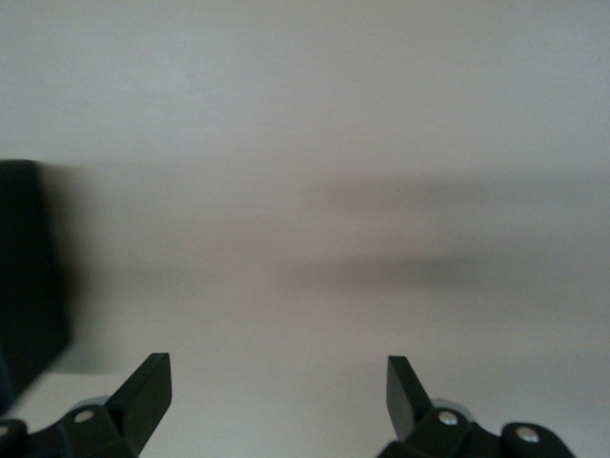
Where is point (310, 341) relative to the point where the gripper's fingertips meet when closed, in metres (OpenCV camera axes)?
(0.014, 0.057, 0.227)

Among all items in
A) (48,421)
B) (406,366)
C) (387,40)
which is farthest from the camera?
(48,421)

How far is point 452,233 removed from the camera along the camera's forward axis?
13.91 inches

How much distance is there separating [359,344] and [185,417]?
22.4cm

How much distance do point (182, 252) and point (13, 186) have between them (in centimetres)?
16.6

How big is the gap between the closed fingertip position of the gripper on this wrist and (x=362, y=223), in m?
0.215

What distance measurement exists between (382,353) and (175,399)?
243mm

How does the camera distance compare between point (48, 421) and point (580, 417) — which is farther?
point (48, 421)

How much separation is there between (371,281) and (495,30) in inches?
9.84

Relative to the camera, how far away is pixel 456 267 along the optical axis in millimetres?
360

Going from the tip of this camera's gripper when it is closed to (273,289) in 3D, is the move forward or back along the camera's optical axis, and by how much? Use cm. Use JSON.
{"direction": "forward", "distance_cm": 21.7}

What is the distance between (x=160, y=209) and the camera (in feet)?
1.227

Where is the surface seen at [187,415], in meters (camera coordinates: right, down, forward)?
(-0.140, 0.215, 0.426)

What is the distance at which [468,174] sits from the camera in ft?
1.115

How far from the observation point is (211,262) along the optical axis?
381mm

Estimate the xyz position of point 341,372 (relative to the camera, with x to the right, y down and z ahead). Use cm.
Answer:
(3.7, 15.3, 39.5)

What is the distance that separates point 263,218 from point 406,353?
0.204 m

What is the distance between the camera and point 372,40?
12.68 inches

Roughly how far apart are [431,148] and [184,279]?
0.279 metres

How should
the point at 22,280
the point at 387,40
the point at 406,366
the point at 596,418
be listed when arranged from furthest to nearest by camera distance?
the point at 596,418 → the point at 22,280 → the point at 387,40 → the point at 406,366

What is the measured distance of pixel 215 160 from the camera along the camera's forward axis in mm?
357

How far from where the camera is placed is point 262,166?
0.354m

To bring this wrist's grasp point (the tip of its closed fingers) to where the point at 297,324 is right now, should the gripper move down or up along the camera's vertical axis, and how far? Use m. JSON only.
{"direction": "down", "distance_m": 0.039}

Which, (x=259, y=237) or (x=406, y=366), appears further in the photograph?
(x=259, y=237)

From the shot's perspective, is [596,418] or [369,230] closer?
[369,230]

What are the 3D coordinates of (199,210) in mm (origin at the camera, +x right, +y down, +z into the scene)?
(-108, -20, 370)

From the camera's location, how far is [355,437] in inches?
16.22
